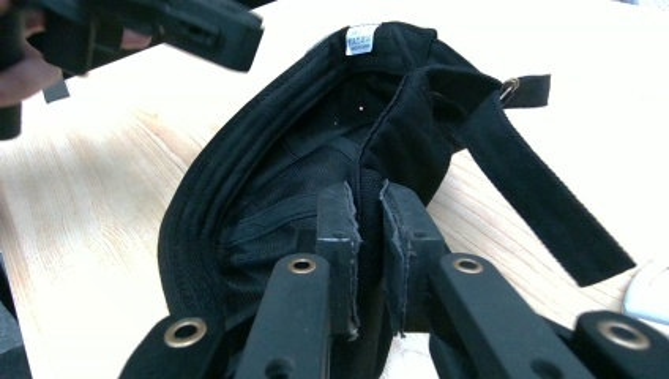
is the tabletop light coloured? Yes, it's light wood grain.
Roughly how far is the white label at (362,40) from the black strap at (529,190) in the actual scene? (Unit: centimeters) 14.0 cm
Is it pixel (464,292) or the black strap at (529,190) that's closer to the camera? pixel (464,292)
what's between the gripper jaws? Part of the black cap is between the jaws.
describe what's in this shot A gripper's two dark jaws are closing on a black fabric cap lying on a light wood-grain table, with another dark gripper-like device partly visible at the upper left.
